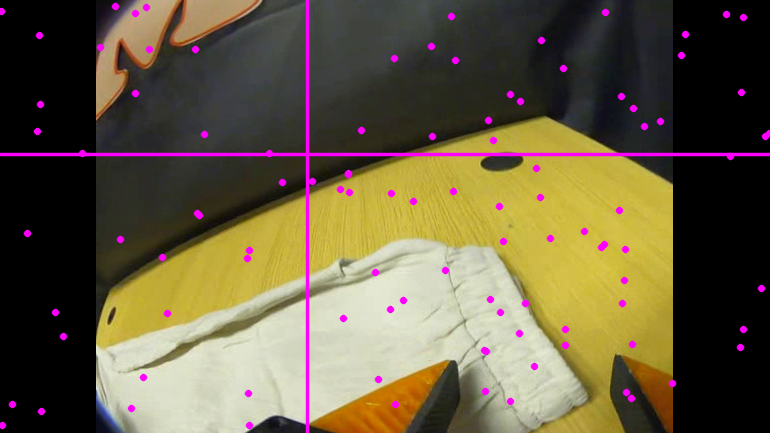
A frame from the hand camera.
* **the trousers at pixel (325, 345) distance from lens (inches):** 8.8
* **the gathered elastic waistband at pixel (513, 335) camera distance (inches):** 6.5
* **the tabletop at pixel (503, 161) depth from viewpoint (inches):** 15.5
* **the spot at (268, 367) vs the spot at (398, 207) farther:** spot at (398, 207)
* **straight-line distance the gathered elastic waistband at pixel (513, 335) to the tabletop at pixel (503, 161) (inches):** 11.5
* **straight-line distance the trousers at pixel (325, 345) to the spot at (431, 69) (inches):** 16.6
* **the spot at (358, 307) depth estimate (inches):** 9.7
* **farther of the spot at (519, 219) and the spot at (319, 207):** spot at (319, 207)
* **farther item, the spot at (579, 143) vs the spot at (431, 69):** spot at (431, 69)
